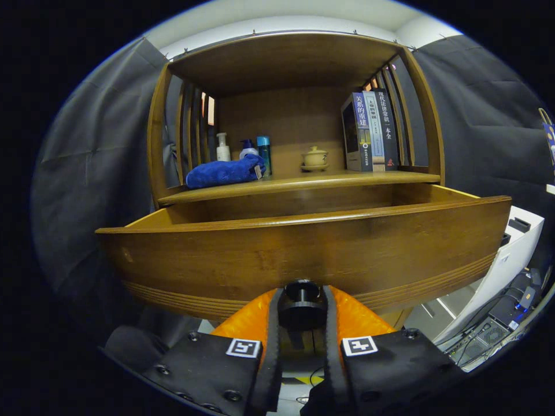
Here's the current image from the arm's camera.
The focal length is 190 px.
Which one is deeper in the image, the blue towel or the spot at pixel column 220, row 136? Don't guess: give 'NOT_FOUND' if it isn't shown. My answer is the spot at pixel column 220, row 136.
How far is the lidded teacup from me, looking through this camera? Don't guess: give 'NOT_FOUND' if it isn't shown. It's about 53.5 centimeters away.
